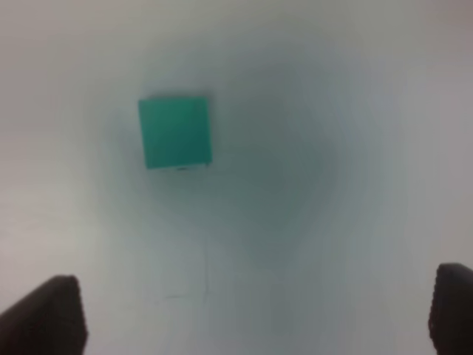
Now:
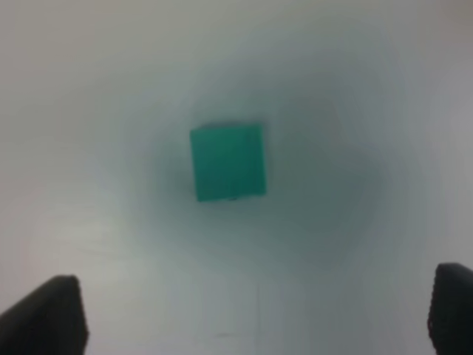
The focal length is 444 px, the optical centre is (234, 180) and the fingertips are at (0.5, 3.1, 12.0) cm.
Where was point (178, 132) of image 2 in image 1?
[126, 101]
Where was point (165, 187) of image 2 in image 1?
[114, 154]
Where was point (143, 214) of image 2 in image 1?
[91, 179]
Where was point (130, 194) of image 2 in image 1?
[78, 159]
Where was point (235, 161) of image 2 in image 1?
[182, 131]
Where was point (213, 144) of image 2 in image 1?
[161, 114]
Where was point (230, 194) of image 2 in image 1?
[177, 162]
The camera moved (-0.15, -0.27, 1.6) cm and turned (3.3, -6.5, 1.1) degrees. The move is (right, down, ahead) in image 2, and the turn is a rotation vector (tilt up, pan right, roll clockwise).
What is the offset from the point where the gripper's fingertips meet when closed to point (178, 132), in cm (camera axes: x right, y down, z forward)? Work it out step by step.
Same point in image 1: (126, 101)
Lens distortion: small
With the camera's turn undone = (126, 101) rotated by (-3.3, 6.5, -1.1) degrees = (178, 130)
Parallax in y = 130 - 132 = -2 px, too small to triangulate
Depth by eye ~ 28.8 cm
Right of the camera = (x - centre x) * depth / focal length = (178 - 234) * 28.8 / 444 = -3.6 cm
Down from the camera = (y - centre y) * depth / focal length = (132 - 180) * 28.8 / 444 = -3.1 cm
From the fingertips = (right, down, depth) - fingertips = (-3.6, -3.1, 28.8) - (0.5, 3.1, 12.0) = (-4.1, -6.2, 16.8) cm
Between the fingers? no
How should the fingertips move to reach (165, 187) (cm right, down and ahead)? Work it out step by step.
Same point in image 1: (114, 154)
Lens distortion: small
With the camera's turn undone = (114, 154) rotated by (-3.3, 6.5, -1.1) degrees = (167, 182)
Parallax in y = 182 - 187 = -5 px, too small to triangulate
Depth by eye ~ 28.7 cm
Right of the camera = (x - centre x) * depth / focal length = (165 - 234) * 28.7 / 444 = -4.5 cm
Down from the camera = (y - centre y) * depth / focal length = (187 - 180) * 28.7 / 444 = 0.5 cm
From the fingertips = (right, down, depth) - fingertips = (-4.5, 0.5, 28.7) - (0.5, 3.1, 12.0) = (-5.0, -2.6, 16.7) cm
Between the fingers? no
